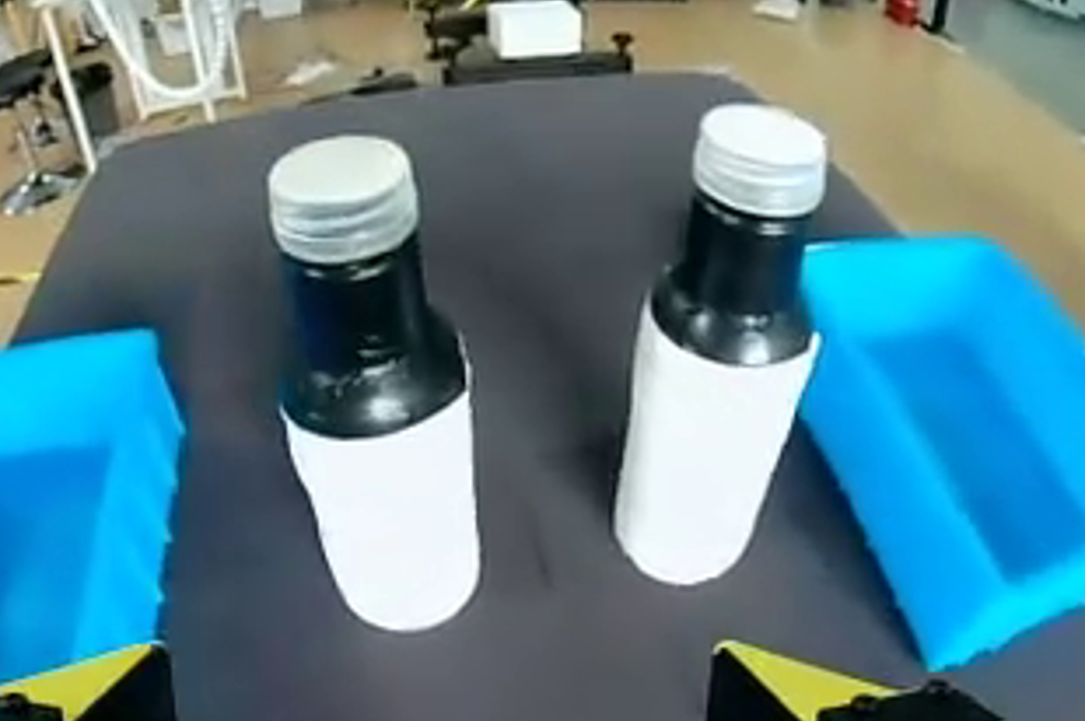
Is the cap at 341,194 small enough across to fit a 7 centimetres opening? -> Yes.
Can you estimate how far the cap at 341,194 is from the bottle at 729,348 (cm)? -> 12.9 centimetres.
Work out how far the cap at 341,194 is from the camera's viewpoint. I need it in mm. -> 177 millimetres.
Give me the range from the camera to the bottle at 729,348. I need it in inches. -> 8.9 inches.
